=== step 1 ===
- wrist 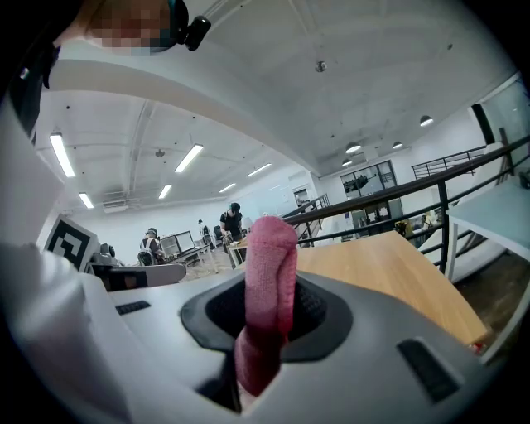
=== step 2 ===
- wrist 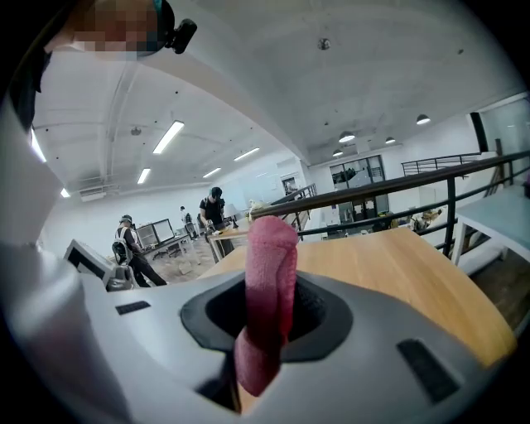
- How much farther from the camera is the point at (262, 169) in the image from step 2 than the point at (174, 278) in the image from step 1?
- 545cm
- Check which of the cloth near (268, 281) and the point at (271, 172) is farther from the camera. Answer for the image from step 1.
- the point at (271, 172)
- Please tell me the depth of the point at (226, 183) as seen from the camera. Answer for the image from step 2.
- approximately 614cm
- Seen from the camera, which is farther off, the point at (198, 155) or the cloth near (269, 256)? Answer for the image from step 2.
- the point at (198, 155)
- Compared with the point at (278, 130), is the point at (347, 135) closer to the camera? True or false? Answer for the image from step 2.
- false
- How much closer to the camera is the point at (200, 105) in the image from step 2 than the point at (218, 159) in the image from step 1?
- 225cm
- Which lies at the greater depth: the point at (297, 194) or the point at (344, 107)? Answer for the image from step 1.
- the point at (297, 194)
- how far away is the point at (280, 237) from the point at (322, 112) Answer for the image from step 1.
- approximately 442cm
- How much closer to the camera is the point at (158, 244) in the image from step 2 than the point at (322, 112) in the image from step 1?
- 112cm
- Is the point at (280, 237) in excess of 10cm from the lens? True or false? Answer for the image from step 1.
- false
